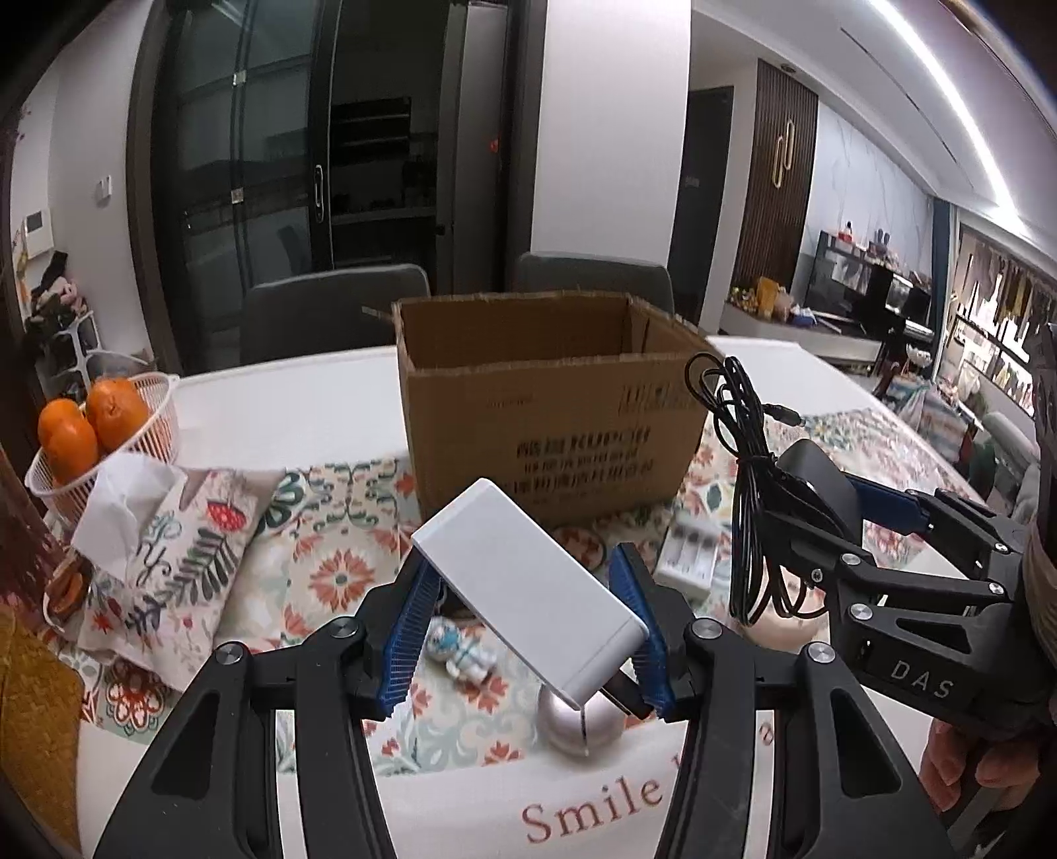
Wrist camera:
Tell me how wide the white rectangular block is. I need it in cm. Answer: 2cm
